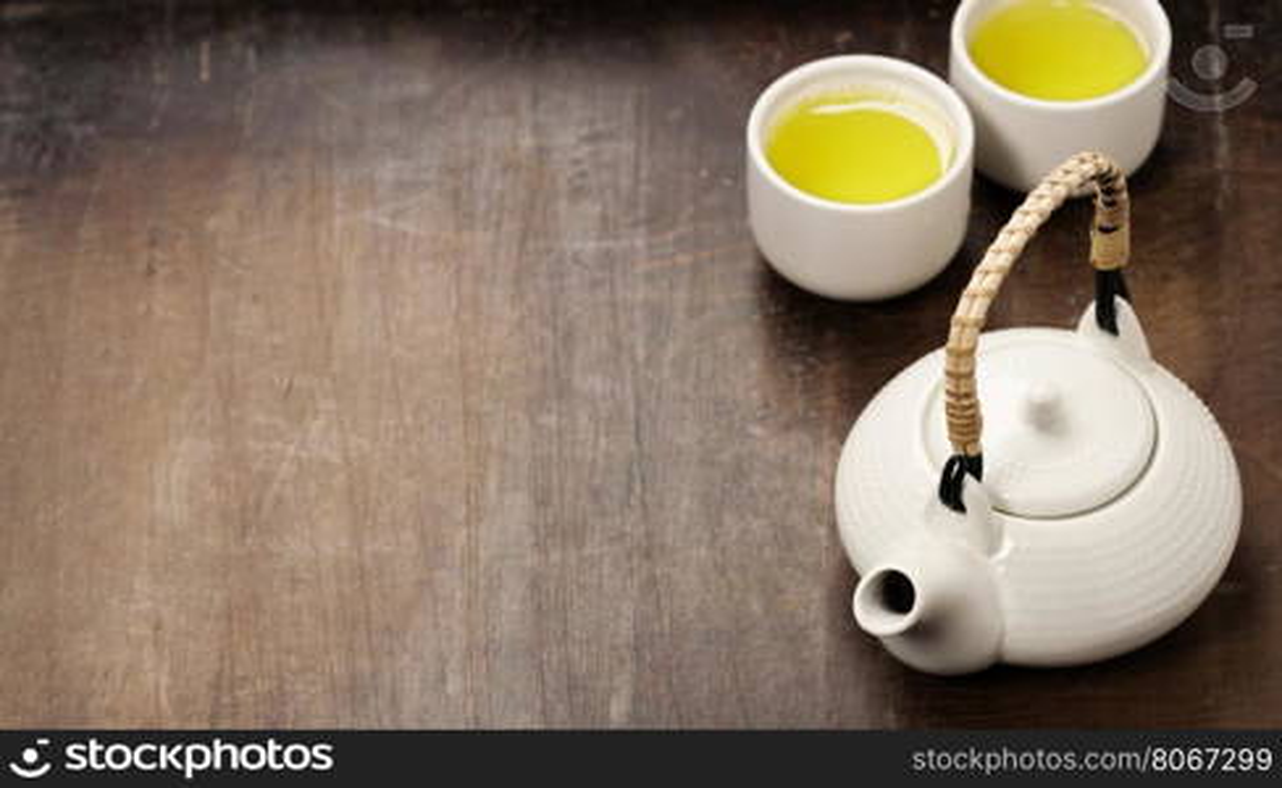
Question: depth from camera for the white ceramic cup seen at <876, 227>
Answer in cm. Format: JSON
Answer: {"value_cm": 121.5}

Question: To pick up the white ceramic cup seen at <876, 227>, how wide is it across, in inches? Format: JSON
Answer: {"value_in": 3.2}

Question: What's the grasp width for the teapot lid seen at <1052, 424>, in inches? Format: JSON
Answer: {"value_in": 2.9}

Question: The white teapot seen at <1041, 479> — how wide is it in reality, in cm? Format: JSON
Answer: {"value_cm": 16.8}

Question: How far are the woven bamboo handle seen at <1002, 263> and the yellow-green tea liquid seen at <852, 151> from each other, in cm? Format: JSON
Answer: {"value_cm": 21.0}

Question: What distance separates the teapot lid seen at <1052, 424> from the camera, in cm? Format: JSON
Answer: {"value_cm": 111.2}

